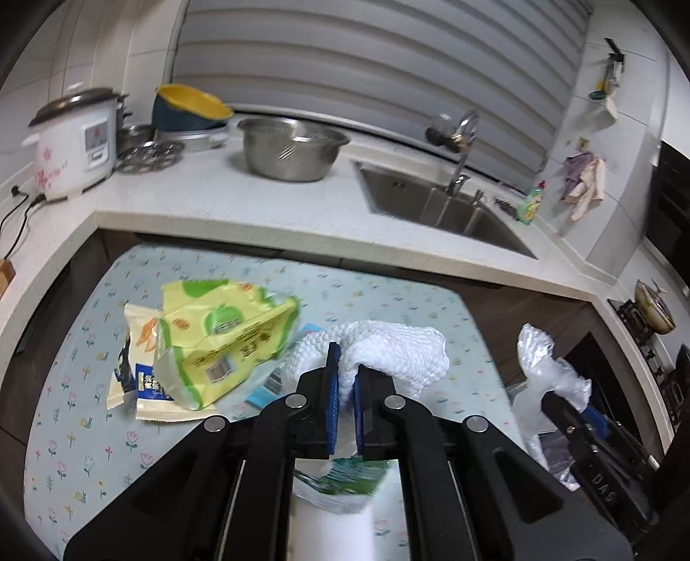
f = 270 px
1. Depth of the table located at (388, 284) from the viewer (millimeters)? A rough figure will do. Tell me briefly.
486 mm from the camera.
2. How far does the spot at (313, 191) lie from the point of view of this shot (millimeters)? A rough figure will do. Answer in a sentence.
It's 554 mm away.
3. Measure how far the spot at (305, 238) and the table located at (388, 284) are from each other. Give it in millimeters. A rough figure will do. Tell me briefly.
Close to 173 mm.
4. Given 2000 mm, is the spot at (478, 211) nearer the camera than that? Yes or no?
yes
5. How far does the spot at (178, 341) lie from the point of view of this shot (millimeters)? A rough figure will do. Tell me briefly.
Close to 207 mm.
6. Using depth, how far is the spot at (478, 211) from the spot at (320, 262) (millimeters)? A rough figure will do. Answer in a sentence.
The distance is about 753 mm.
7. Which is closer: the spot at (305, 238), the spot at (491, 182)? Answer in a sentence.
The spot at (305, 238) is closest.
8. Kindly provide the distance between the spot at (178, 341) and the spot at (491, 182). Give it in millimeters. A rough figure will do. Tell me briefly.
1295 mm or so.
